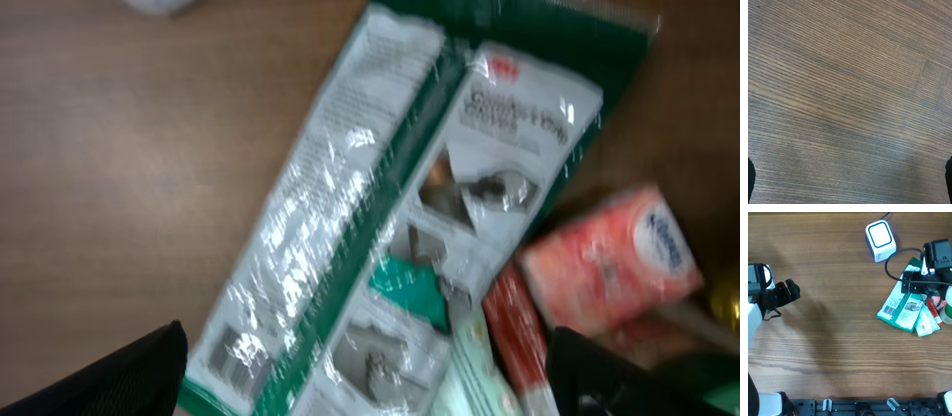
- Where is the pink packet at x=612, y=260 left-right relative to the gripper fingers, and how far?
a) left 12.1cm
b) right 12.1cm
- b)
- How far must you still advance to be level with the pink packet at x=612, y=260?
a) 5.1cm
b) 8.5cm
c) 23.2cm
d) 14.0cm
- b)
